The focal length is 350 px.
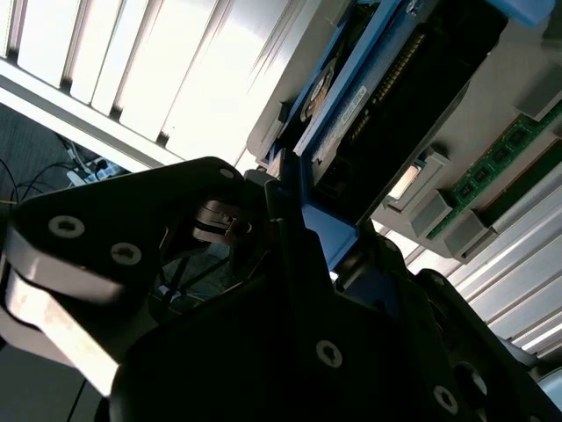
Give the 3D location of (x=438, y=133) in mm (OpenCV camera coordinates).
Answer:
(114, -54, 247)

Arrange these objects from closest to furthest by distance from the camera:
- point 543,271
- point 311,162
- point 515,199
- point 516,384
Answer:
point 516,384 → point 311,162 → point 515,199 → point 543,271

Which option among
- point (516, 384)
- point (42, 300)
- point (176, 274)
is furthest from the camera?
point (176, 274)

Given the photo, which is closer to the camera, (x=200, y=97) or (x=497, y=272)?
(x=200, y=97)

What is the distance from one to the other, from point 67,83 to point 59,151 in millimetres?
1170

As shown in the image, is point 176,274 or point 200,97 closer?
point 200,97

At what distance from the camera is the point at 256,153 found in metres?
0.267

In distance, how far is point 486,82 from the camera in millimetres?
226

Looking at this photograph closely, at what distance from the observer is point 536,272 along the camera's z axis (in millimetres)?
317

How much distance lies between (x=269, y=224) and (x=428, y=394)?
54 millimetres

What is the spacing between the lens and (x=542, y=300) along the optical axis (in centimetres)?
33.3

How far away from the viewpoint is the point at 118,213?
0.077 metres

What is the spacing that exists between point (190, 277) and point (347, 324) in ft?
3.867

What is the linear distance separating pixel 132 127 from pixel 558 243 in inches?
14.64

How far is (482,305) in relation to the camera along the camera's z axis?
1.125 feet

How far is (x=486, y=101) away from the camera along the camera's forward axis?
0.764 feet

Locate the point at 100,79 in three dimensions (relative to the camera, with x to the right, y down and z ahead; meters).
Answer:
(-0.133, -0.096, 0.256)

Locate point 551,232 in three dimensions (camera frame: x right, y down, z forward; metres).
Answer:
(0.232, 0.020, 0.294)

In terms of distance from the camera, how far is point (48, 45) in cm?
24.5

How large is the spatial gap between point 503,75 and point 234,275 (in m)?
0.228

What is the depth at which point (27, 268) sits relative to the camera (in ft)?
0.206

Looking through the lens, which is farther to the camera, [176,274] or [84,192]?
[176,274]

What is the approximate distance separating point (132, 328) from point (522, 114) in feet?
0.891
